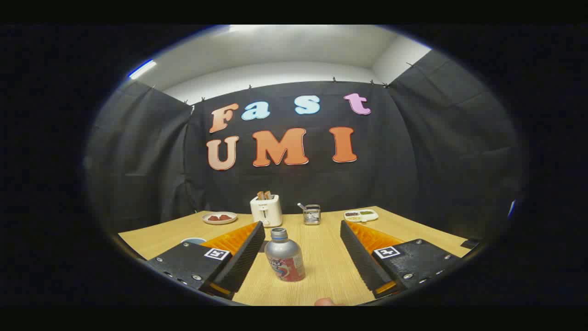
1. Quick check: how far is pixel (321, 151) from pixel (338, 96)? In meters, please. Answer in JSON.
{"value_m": 0.507}
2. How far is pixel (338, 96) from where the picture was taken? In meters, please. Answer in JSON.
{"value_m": 0.938}
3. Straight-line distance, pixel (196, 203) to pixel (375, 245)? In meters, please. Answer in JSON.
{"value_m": 1.214}
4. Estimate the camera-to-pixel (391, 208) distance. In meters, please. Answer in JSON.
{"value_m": 0.855}
